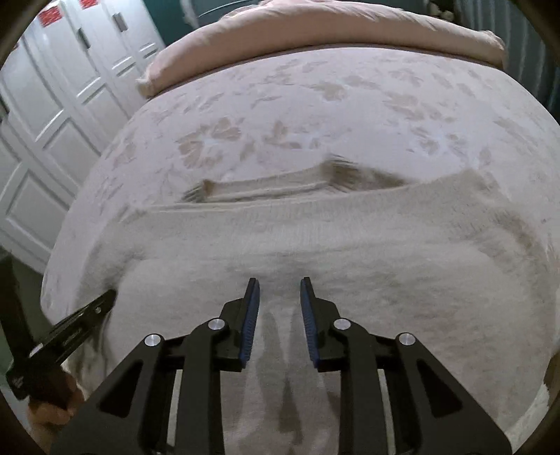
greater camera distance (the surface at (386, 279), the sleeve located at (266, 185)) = the sleeve located at (266, 185)
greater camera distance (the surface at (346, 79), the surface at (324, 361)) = the surface at (346, 79)
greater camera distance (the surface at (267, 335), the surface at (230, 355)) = the surface at (267, 335)
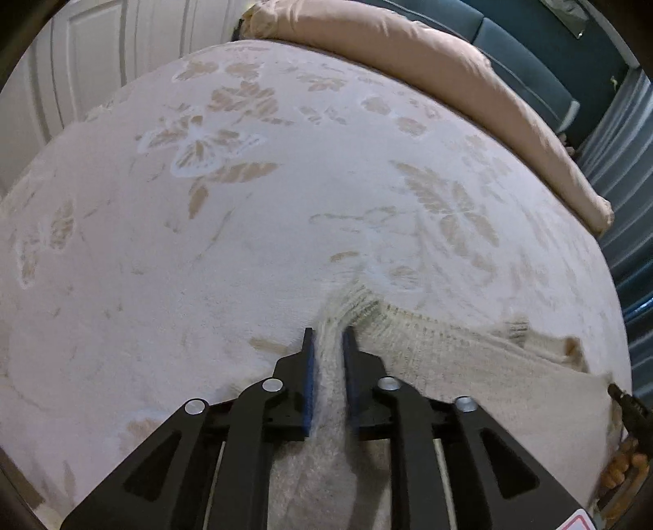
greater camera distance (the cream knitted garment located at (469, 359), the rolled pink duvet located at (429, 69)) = the rolled pink duvet
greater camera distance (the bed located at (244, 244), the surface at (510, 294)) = the surface at (510, 294)
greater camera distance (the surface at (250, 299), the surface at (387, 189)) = the surface at (387, 189)
